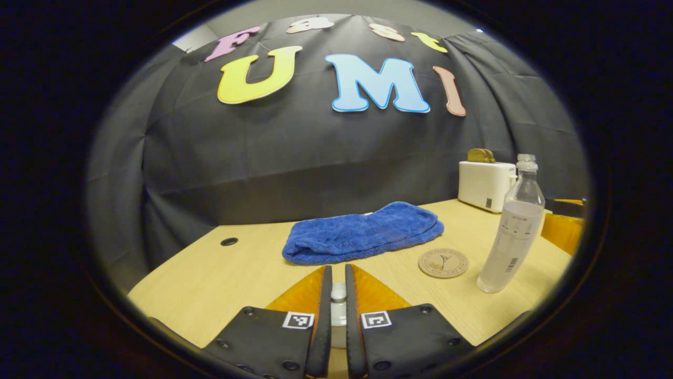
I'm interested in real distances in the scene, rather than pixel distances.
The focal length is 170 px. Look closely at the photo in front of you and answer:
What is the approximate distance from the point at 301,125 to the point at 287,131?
2.01 inches

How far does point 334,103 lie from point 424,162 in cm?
40.1

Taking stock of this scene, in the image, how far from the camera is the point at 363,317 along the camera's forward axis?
0.062 metres

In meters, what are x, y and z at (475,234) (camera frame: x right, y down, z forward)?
(0.338, 0.110, 0.296)

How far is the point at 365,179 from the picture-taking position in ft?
1.841

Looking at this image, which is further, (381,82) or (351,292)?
(381,82)

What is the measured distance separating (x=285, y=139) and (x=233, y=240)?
0.400 metres

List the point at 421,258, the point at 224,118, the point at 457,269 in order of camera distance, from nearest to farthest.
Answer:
the point at 457,269 → the point at 421,258 → the point at 224,118

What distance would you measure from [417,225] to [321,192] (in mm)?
324

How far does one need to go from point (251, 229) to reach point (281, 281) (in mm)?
330

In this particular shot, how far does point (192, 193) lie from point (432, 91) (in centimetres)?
107.1

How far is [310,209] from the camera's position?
0.569 m

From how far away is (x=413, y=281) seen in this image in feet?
0.717

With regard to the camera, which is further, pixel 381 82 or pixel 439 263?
pixel 381 82

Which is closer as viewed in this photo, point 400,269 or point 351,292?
point 351,292

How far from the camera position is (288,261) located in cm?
32.2

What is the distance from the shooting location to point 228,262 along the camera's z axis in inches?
11.96

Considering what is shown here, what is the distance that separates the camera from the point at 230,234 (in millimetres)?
473

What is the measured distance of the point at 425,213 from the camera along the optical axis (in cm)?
37.7

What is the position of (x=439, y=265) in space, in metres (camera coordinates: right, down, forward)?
(0.181, 0.142, 0.233)

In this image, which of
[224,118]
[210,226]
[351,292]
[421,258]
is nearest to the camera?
[351,292]

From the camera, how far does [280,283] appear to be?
24.6cm

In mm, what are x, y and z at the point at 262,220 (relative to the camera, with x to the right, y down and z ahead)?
(-273, 106, 565)
